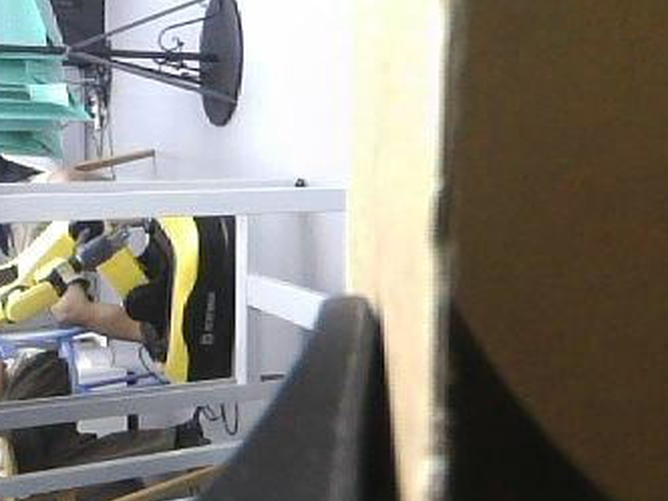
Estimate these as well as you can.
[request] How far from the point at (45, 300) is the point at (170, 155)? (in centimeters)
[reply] 102.6cm
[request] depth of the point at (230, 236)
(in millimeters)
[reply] 3490mm
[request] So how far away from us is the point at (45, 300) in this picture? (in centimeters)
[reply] 353.3cm
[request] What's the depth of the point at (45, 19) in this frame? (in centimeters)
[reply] 345.5cm
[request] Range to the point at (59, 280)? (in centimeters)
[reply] 353.5cm
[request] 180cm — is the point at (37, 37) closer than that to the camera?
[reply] nope
